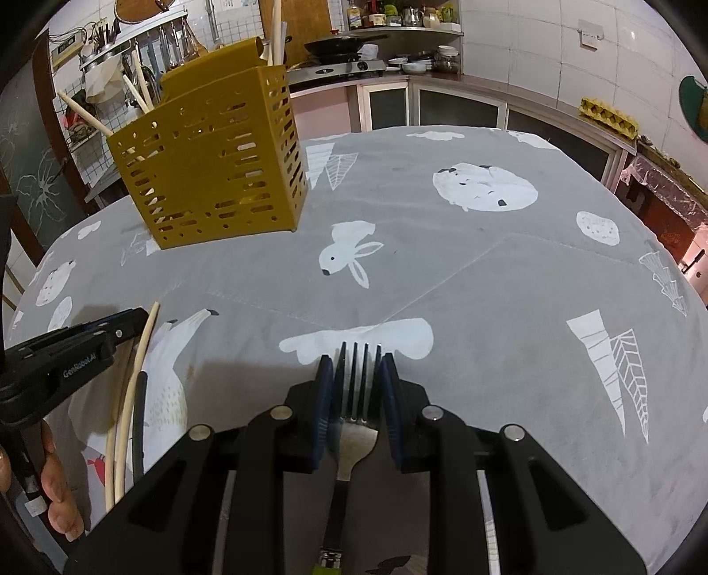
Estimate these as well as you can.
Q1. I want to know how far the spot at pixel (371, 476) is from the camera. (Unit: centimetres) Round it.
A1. 9 centimetres from the camera.

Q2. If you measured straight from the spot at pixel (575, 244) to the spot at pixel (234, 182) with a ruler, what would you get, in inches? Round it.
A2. That's roughly 11 inches.

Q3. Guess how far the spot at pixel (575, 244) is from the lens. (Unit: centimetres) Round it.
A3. That's 17 centimetres.

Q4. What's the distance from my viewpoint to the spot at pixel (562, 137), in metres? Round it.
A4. I'd estimate 0.69 metres.

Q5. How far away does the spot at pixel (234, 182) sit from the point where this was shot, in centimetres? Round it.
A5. Roughly 18 centimetres.

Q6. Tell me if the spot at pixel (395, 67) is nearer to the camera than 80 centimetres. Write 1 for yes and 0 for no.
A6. 0

